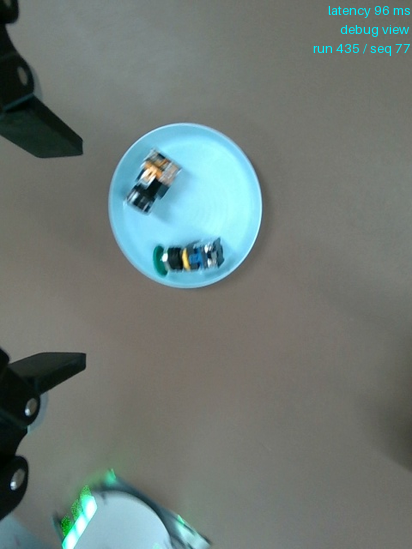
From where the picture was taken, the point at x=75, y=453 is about 55.0 centimeters away.
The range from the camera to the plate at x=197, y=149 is 37.6 centimeters.
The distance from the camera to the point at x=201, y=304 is 42.6 centimeters.
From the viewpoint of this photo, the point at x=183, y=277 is 40.9 centimeters away.
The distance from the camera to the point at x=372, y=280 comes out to 36.4 centimeters.
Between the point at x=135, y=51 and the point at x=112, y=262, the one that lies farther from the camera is the point at x=112, y=262.
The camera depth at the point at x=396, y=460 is 40.8 centimeters.
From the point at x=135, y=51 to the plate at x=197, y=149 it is 12.9 centimeters.
